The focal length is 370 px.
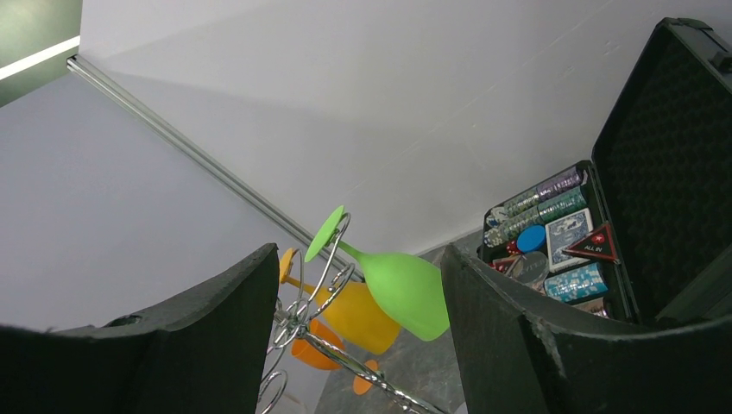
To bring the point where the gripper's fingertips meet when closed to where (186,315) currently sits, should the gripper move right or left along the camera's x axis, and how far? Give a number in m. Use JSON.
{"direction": "left", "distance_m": 0.036}

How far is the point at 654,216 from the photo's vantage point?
0.42 metres

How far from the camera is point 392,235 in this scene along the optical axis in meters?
0.97

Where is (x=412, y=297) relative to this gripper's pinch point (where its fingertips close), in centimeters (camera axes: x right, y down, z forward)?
(5.3, 7.8, 24.6)

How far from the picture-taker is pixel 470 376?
10.8 centimetres

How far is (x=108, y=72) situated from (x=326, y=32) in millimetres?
615

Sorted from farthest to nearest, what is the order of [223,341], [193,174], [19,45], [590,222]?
[19,45], [193,174], [590,222], [223,341]

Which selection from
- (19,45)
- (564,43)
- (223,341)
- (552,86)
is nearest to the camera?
(223,341)

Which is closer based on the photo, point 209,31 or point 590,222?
point 590,222

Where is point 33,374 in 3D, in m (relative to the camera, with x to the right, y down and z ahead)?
(-0.037, 0.019, 0.042)

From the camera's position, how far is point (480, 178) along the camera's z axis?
75.7 centimetres

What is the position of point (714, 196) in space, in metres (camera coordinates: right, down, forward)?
(0.322, -0.011, 0.340)

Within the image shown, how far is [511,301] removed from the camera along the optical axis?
0.09 m

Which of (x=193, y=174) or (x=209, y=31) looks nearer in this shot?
(x=209, y=31)

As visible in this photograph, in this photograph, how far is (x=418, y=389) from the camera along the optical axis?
640 millimetres

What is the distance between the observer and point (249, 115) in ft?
2.79

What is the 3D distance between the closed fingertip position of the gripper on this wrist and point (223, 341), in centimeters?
7.1

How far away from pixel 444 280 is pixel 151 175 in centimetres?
95.2

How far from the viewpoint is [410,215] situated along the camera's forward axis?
0.90m

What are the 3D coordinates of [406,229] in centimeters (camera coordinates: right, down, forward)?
(10.6, 5.4, 94.2)

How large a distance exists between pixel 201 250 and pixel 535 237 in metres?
0.75

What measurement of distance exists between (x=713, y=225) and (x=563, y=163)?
0.35 metres

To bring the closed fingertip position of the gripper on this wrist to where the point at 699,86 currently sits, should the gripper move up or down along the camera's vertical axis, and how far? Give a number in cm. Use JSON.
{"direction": "up", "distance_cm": 14.4}

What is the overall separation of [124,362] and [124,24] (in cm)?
96.8

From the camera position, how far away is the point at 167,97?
0.90 m

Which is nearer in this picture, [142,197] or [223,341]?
[223,341]

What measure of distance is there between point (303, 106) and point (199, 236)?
0.43 metres
